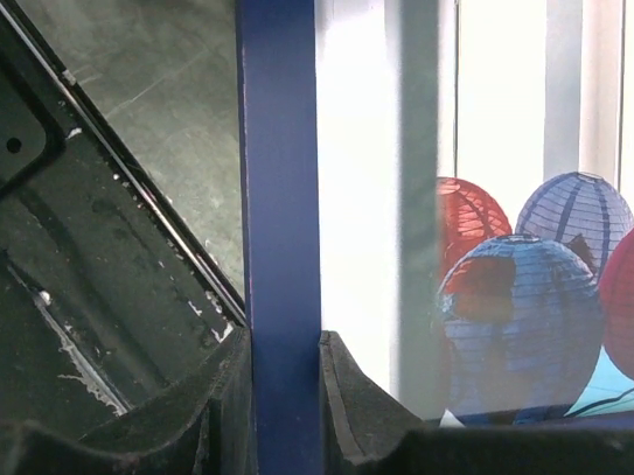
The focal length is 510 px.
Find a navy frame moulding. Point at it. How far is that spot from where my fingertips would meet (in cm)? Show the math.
Where the fingertips would meet: pixel (286, 341), depth ≈ 14.9 cm
Navy frame moulding: pixel (277, 29), depth ≈ 13.3 cm
Forward = object depth - fingertip depth = 13.3 - 14.9 = -1.6 cm
Right of the fingertips ≈ -0.2 cm
Down from the fingertips ≈ -8.4 cm
Straight-line distance = √(forward² + right² + down²) = √((-1.6)² + (-0.2)² + (-8.4)²) = 8.6 cm
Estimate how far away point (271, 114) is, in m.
0.137
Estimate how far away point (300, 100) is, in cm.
13.8
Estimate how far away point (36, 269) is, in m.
0.219
